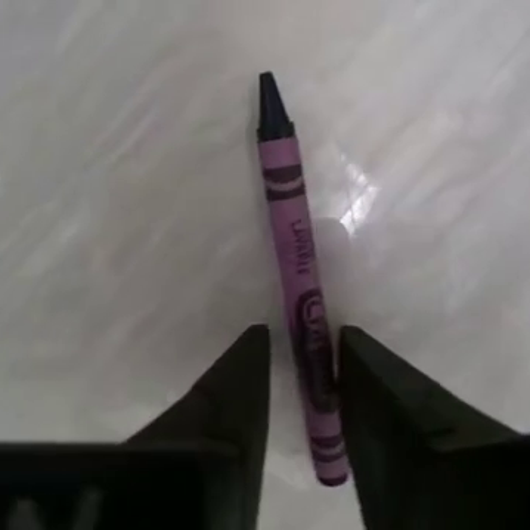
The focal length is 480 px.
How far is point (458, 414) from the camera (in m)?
0.065
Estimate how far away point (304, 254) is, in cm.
9.2
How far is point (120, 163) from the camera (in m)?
0.087
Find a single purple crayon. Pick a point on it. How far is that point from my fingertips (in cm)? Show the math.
Where the fingertips would meet: pixel (294, 346), depth: about 10.9 cm
Single purple crayon: pixel (288, 220), depth: about 9.0 cm
Ahead = object depth - fingertip depth = 9.0 - 10.9 = -1.9 cm
Right of the fingertips: about -0.3 cm
Down from the fingertips: about -2.7 cm
Straight-line distance = sqrt(ahead^2 + right^2 + down^2) = sqrt((-1.9)^2 + (-0.3)^2 + (-2.7)^2) = 3.3 cm
